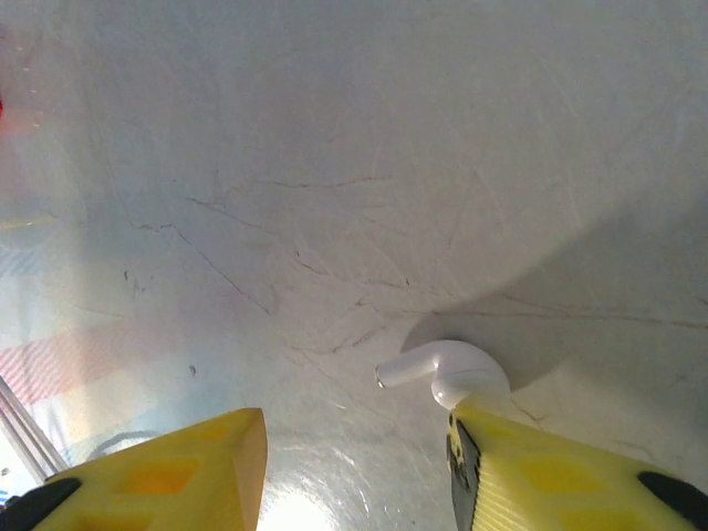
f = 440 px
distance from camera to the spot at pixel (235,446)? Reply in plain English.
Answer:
The z-distance from the camera to the spot at pixel (235,446) is 7.3 centimeters.
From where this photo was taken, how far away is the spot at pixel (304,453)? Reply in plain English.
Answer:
Measured from the camera, the spot at pixel (304,453) is 14.4 centimeters away.
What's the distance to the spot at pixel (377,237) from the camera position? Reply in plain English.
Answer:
Relative to the camera, the spot at pixel (377,237) sits at a depth of 10.8 centimeters.
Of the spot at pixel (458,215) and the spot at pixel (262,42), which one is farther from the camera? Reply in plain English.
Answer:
For the spot at pixel (262,42) versus the spot at pixel (458,215), the deeper object is the spot at pixel (262,42).
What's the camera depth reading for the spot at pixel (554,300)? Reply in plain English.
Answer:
Relative to the camera, the spot at pixel (554,300) sits at a depth of 8.4 centimeters.
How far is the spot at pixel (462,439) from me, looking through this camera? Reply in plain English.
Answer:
The z-distance from the camera to the spot at pixel (462,439) is 8.0 centimeters.
